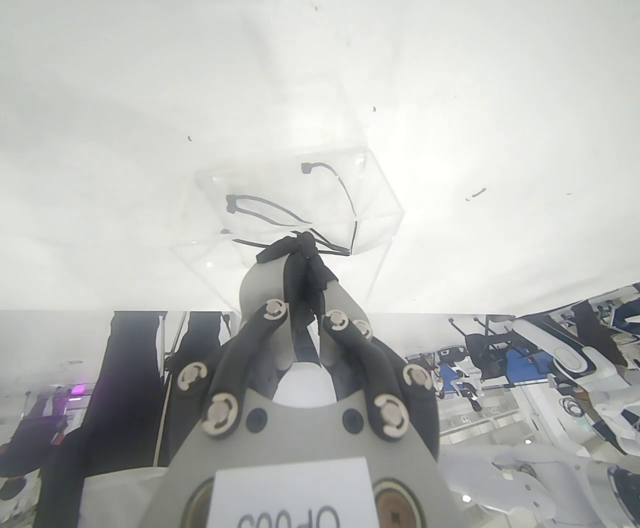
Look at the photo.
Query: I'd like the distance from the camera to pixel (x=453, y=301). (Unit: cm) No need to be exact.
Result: 34 centimeters.
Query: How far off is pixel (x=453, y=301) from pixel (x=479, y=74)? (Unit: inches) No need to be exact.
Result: 13 inches.
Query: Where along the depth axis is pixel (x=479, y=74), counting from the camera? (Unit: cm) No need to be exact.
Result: 9 centimeters.
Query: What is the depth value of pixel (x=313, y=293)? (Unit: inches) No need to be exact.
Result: 5 inches.
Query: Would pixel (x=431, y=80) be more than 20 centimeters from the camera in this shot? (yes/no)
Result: No.
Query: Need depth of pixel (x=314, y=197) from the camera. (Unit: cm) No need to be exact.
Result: 13 centimeters.
